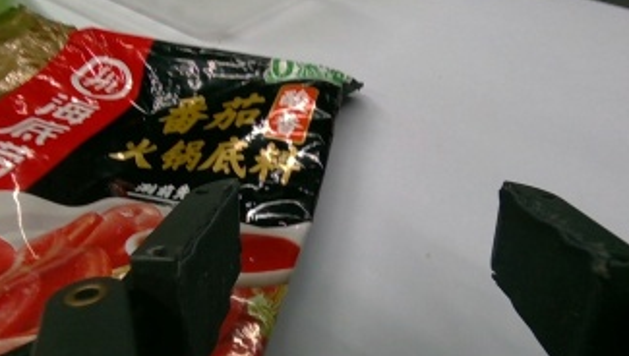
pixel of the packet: [109, 167]
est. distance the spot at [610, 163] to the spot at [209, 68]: 203 millimetres
